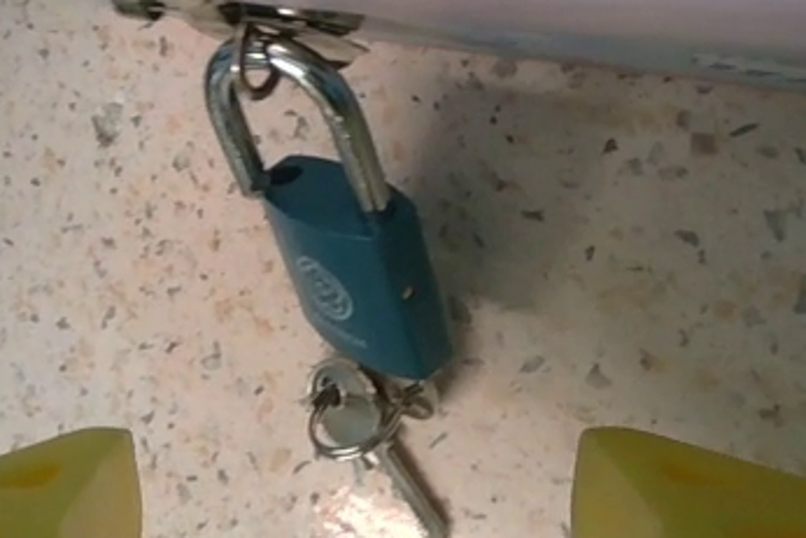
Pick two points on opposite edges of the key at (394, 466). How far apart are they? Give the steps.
Actual size ≈ 2.7 cm
Endpoints: (312, 384), (445, 517)
Size in the image = √((445 - 312)² + (517 - 384)²) = 188 px
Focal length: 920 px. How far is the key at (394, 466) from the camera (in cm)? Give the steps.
Distance = focal length · actual size / size in the image = 920 · 2.7 / 188 = 13.2 cm
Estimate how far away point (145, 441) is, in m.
0.16
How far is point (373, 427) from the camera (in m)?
0.13
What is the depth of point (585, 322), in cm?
12.0
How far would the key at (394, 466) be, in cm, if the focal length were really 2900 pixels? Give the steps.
Distance = focal length · actual size / size in the image = 2900 · 2.7 / 188 = 41.6 cm
